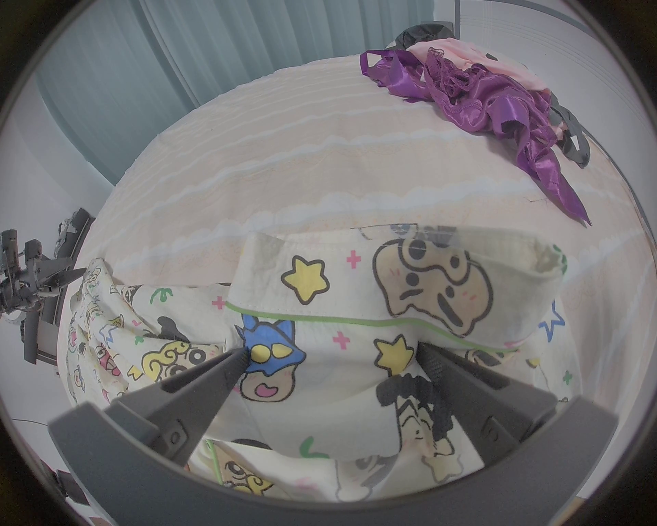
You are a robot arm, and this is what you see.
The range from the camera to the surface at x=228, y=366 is 2.6 inches.
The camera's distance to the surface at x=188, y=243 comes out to 4.7 inches.
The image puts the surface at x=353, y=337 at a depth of 3.0 inches.
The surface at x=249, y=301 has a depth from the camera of 3.1 inches.
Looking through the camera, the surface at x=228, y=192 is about 5.5 inches away.
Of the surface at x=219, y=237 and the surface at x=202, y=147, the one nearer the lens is the surface at x=219, y=237.
